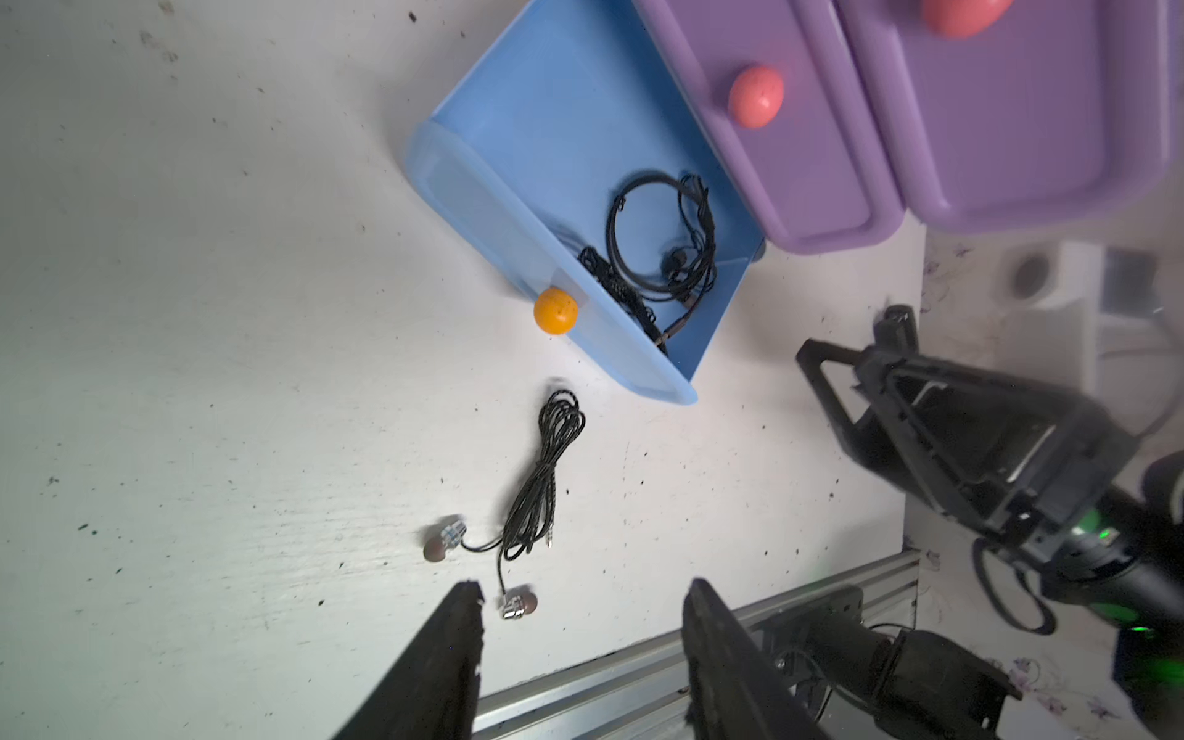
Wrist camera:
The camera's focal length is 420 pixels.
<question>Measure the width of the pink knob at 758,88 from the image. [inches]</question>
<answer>Approx. 0.9 in</answer>
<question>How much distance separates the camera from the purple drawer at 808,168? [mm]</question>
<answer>Approx. 210 mm</answer>
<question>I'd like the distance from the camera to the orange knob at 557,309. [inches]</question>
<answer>Approx. 8.3 in</answer>
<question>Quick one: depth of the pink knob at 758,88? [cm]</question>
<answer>Approx. 18.3 cm</answer>
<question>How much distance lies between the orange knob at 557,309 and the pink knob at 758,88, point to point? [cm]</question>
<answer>Approx. 12.9 cm</answer>
